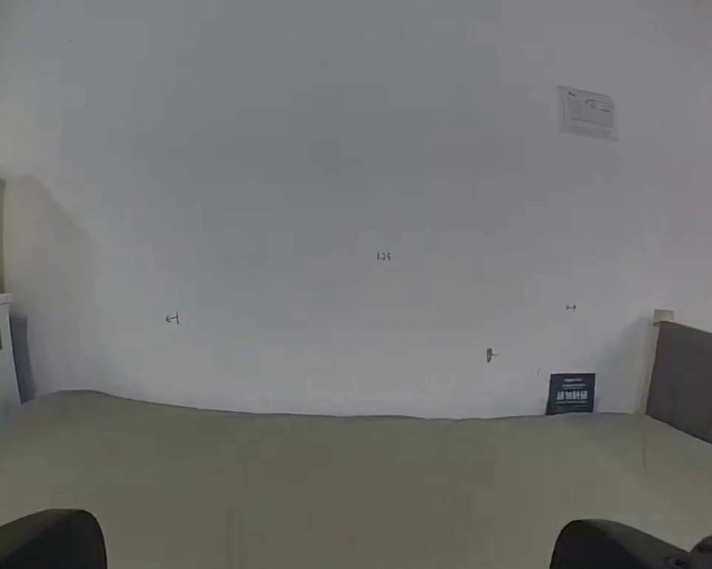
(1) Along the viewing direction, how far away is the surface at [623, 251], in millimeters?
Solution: 1192 millimeters
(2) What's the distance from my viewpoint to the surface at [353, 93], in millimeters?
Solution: 1153 millimeters
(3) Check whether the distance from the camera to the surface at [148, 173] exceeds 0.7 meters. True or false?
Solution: true
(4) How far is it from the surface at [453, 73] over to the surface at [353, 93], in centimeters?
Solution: 31.1 centimeters
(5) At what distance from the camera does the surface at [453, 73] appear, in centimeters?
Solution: 115.2 centimeters
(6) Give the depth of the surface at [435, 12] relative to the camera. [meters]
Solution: 1.138 meters
